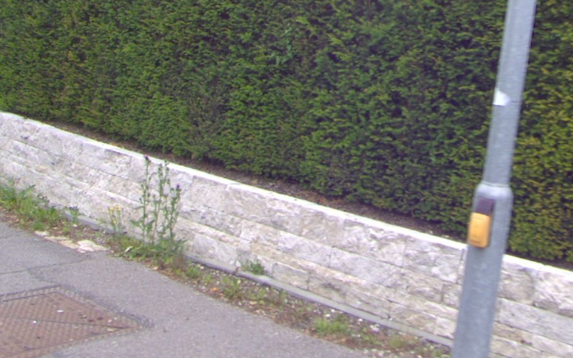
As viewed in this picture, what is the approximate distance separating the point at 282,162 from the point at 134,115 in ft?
6.66

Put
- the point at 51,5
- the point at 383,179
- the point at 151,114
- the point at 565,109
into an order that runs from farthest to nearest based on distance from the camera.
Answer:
the point at 51,5
the point at 151,114
the point at 383,179
the point at 565,109

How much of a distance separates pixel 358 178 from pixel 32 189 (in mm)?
3991

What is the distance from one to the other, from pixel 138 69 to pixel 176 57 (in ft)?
1.77

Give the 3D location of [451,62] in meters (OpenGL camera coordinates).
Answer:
(1.19, 0.81, -4.69)

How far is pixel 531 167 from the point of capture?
4.30 m

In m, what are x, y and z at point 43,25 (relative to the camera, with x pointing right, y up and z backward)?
(-2.83, 1.75, -8.16)

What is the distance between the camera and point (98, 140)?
732cm

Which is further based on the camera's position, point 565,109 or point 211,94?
point 211,94

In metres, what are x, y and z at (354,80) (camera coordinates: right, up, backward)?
(0.53, 0.74, -5.16)

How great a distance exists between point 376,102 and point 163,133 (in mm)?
2432

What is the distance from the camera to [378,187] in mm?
5093

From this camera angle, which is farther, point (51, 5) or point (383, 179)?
point (51, 5)

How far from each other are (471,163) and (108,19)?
4582 millimetres

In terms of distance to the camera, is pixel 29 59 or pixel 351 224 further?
pixel 29 59

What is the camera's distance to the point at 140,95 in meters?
6.88

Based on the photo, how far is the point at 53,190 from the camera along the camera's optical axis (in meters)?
7.30

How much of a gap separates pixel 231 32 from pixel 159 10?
102cm

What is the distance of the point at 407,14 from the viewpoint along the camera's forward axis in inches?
193

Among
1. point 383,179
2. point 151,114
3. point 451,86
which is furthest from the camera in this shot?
point 151,114

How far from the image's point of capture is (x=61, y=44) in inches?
310

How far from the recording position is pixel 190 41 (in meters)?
6.35

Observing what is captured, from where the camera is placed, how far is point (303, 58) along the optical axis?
5538 millimetres
